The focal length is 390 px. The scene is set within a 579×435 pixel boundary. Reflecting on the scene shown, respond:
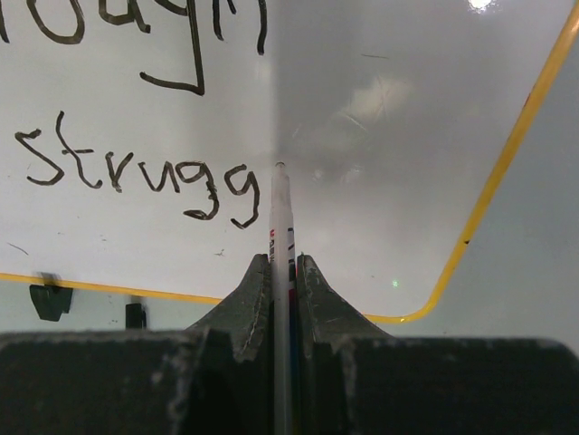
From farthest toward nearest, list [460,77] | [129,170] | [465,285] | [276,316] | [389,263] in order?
[465,285] > [389,263] > [129,170] > [460,77] > [276,316]

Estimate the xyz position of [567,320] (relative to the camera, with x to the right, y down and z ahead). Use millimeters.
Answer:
(204, 75, 282)

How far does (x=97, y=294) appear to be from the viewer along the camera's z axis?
0.929 feet

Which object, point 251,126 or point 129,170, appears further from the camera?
point 129,170

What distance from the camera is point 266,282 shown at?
109 millimetres

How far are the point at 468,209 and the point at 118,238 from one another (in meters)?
0.20

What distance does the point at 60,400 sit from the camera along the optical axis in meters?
0.03

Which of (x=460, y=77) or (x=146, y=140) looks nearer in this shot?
(x=460, y=77)

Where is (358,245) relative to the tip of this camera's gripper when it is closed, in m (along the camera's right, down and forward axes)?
(0.040, -0.002, 0.069)

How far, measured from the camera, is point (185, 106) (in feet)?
0.57

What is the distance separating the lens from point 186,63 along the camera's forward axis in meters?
0.16

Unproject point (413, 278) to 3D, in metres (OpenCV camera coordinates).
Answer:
(0.074, 0.036, 0.232)

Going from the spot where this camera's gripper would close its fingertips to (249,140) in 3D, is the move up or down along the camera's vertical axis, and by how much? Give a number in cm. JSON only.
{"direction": "up", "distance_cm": 5.4}

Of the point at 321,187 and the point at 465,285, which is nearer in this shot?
the point at 321,187

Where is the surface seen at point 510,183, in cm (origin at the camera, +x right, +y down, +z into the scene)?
(16.8, -2.6, 29.4)

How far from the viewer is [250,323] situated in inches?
3.22

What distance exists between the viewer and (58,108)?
179 mm

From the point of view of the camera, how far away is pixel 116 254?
24.1cm

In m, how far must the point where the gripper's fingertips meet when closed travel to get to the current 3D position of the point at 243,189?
0.06

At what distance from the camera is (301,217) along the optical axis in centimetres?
20.9

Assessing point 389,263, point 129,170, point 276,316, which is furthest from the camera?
point 389,263

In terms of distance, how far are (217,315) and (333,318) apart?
1.02 inches

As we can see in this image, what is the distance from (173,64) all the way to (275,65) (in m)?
0.04

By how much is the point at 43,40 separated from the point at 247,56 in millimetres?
86

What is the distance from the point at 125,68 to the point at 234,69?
4.7 cm

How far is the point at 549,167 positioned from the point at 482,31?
201 millimetres

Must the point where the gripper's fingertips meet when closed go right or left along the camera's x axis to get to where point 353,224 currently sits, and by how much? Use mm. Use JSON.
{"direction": "right", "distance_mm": 35}
